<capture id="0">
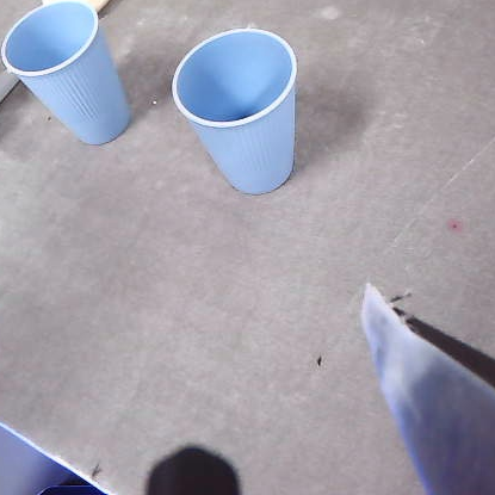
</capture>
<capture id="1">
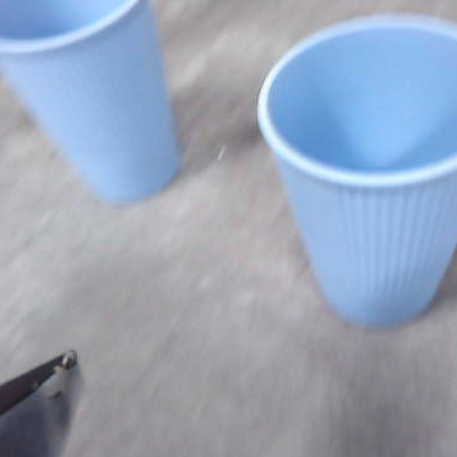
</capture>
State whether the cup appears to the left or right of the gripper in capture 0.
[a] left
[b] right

a

